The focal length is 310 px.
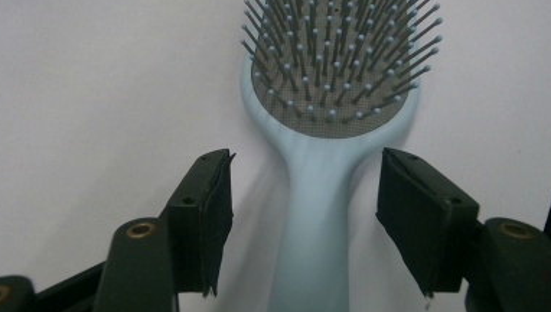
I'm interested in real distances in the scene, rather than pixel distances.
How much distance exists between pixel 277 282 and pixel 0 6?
0.683 feet

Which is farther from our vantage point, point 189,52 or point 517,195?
point 189,52

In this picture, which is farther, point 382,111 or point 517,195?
point 517,195

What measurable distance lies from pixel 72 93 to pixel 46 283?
0.084 m

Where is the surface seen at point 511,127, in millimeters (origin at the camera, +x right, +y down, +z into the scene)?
(104, -12, 138)

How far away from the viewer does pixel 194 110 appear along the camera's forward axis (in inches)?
5.49

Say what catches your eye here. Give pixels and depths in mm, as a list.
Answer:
- hairbrush (328, 161): 95 mm

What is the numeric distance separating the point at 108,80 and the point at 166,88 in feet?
0.097

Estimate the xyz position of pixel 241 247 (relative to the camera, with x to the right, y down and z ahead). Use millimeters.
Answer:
(-13, 34, 117)

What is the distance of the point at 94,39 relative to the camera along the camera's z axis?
0.517 ft

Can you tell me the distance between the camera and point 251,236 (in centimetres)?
11.8

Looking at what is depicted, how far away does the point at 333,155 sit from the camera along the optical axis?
0.095 meters

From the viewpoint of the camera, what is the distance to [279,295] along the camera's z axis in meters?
0.083

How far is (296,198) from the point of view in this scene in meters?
0.091

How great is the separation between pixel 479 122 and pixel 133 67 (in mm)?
162

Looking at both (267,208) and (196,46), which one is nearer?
(267,208)

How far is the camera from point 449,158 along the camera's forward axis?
0.441ft

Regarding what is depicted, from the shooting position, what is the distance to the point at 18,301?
5.0cm
